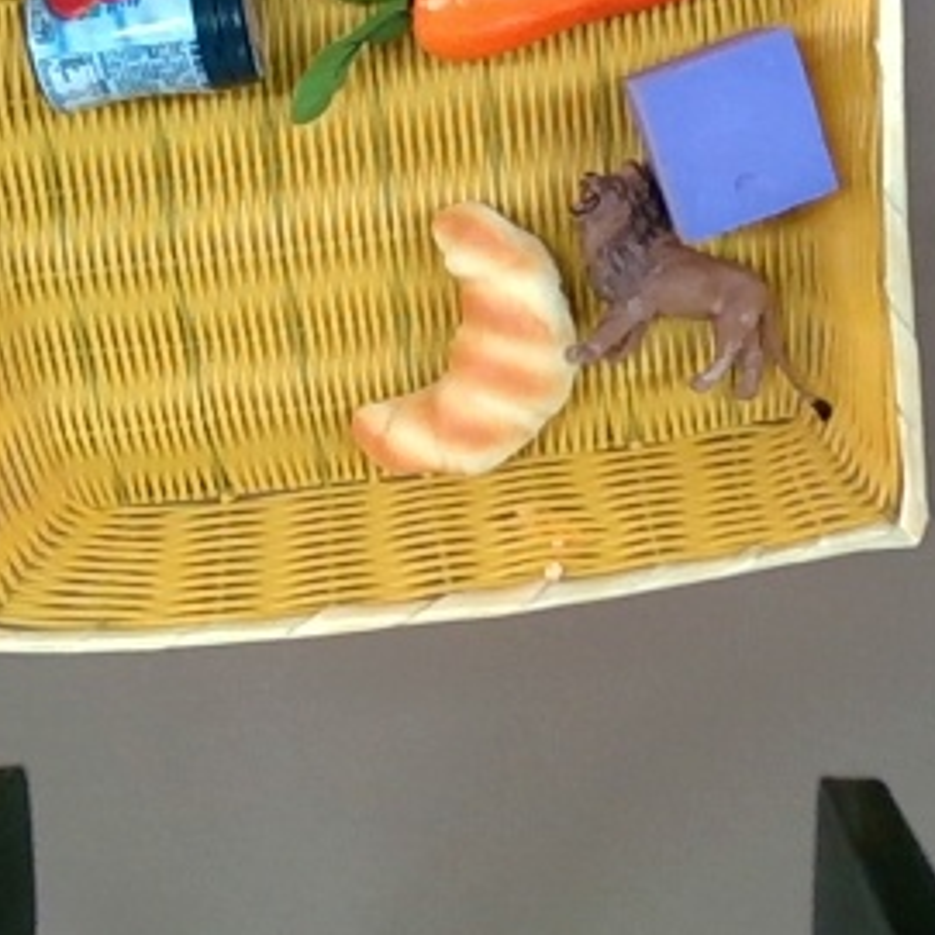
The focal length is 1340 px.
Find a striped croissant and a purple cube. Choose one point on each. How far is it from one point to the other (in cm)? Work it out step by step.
Striped croissant: pixel (505, 381), depth ≈ 52.6 cm
Purple cube: pixel (729, 108), depth ≈ 47.8 cm
Offset in the image plane ≈ 12.8 cm
Depth offset = 52.6 - 47.8 = 4.8 cm
Straight-line distance = sqrt(offset in the image plane^2 + depth offset^2) = sqrt(12.8^2 + 4.8^2) = 13.7 cm
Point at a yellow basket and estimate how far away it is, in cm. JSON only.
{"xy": [146, 305], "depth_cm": 55.0}
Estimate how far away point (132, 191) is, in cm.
53.7
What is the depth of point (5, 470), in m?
0.549
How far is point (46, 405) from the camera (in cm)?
56.1
